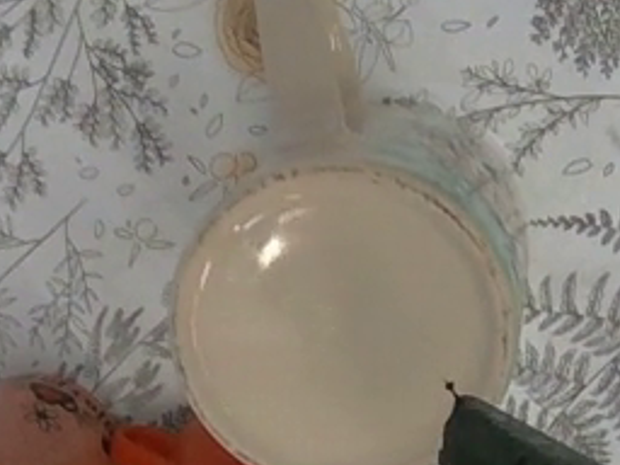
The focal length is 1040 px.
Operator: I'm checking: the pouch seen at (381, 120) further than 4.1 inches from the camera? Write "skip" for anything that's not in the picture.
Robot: skip
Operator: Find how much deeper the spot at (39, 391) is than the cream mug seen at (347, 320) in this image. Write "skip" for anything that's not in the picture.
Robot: My estimate is 6 inches.
